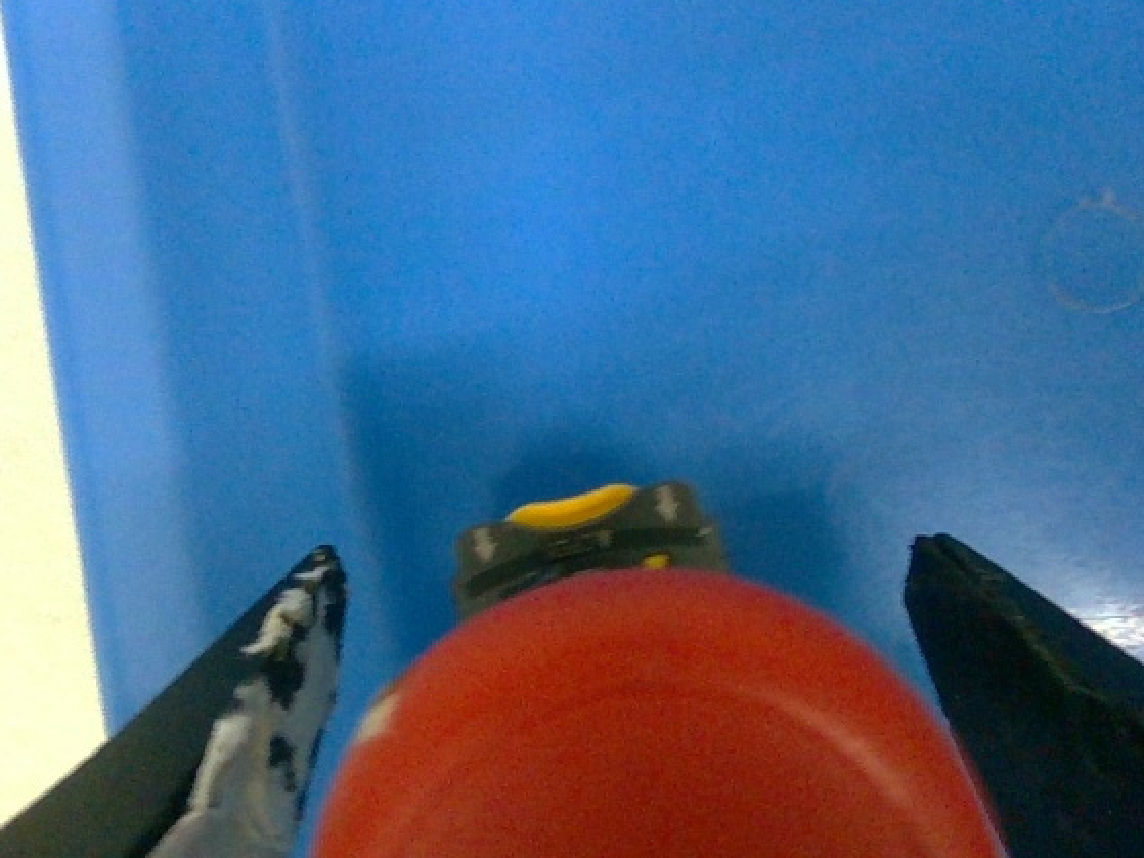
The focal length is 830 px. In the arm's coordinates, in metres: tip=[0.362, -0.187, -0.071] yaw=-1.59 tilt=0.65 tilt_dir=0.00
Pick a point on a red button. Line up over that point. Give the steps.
Red button: at (653, 723)
Spot straight below the gripper: (629, 573)
Offset right in the image ≈ -0.001 m
Offset up in the image ≈ -0.006 m
Image right, in the arm's axes = (cos(yaw), sin(yaw)) = (cos(-1.59), sin(-1.59)) = (-0.019, -1.000)
Image up, in the arm's axes = (-sin(yaw), cos(yaw)) = (1.000, -0.019)
Move = offset right * image right + offset up * image up = -0.001 * (-0.019, -1.000) + (-0.006) * (1.000, -0.019) = (-0.006, 0.001) m
Goal = tip + move = (0.362, -0.187) + (-0.006, 0.001) = (0.356, -0.186) m
Distance to move = sqrt((-0.006)^2 + 0.001^2) = 0.006 m
Lined up before the move (within 0.02 m)? 0.006 < 0.02, so yes
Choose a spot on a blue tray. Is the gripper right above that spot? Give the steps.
Blue tray: at (705, 183)
Spot straight below the gripper: (629, 573)
Offset right in the image ≈ 0.013 m
Offset up in the image ≈ 0.052 m
Image right, in the arm's axes = (cos(yaw), sin(yaw)) = (cos(-1.59), sin(-1.59)) = (-0.019, -1.000)
Image up, in the arm's axes = (-sin(yaw), cos(yaw)) = (1.000, -0.019)
Move = offset right * image right + offset up * image up = 0.013 * (-0.019, -1.000) + 0.052 * (1.000, -0.019) = (0.052, -0.014) m
Goal = tip + move = (0.362, -0.187) + (0.052, -0.014) = (0.414, -0.201) m
Distance to move = sqrt(0.052^2 + (-0.014)^2) = 0.054 m
Lined up (within 0.02 m)? 0.054 >= 0.02, so no
